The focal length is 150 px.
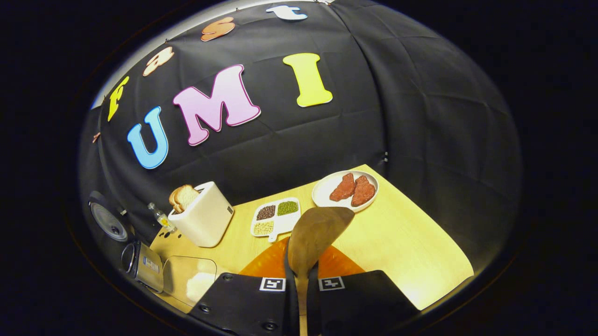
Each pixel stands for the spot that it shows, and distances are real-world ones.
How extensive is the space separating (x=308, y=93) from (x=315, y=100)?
0.046m

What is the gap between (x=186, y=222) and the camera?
0.994ft

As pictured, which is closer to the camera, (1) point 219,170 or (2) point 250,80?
(2) point 250,80

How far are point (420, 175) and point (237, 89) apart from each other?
0.945 meters

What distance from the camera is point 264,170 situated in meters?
0.635

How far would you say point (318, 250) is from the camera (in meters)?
0.086

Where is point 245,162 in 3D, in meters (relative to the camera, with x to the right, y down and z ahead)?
(-0.232, -0.046, 0.606)

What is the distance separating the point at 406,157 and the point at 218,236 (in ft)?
2.917

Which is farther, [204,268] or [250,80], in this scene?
[250,80]

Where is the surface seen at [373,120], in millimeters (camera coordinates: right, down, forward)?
(372, -293, 642)

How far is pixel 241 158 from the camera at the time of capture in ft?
1.957

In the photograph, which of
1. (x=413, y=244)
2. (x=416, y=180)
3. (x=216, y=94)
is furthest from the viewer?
(x=416, y=180)

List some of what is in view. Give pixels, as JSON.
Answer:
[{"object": "wooden spoon", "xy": [317, 233]}]

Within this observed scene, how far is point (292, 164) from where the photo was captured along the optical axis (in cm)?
65.0

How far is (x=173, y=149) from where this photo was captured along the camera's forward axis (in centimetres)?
50.1

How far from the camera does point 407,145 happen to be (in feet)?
1.923

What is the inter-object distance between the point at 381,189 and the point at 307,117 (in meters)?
0.425

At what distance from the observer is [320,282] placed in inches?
2.39
